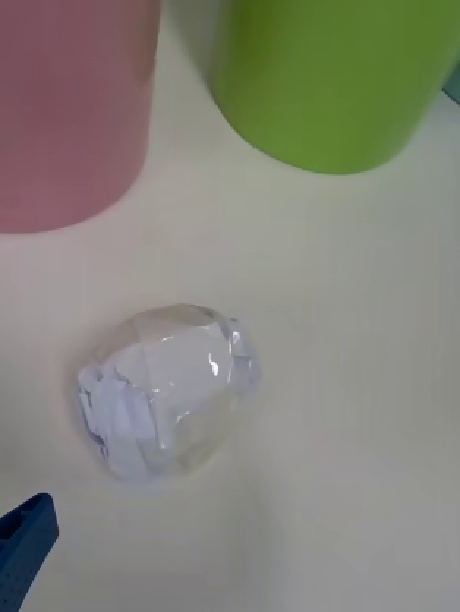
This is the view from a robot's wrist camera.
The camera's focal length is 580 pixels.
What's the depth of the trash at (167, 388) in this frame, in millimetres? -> Somewhere near 220 mm.
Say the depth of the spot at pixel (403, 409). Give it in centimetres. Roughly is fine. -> Estimated at 30 cm.
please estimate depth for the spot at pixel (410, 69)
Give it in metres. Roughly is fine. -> The depth is 0.32 m.
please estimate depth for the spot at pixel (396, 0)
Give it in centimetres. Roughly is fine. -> Somewhere near 28 cm.
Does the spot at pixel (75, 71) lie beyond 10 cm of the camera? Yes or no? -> Yes
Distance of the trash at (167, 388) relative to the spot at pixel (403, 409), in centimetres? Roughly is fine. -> Roughly 14 cm in a straight line.
